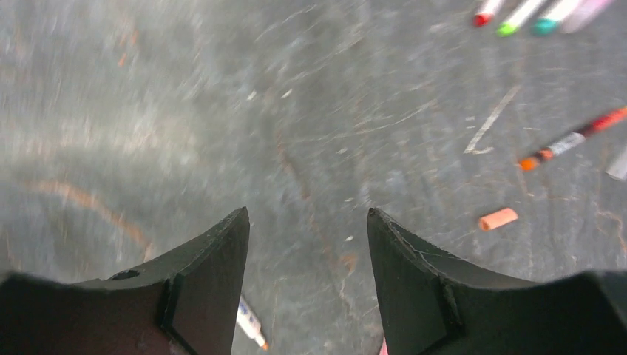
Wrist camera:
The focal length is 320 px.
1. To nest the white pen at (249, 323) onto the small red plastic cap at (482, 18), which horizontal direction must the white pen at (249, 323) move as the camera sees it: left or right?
Right
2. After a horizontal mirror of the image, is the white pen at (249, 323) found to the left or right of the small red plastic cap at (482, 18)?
Right
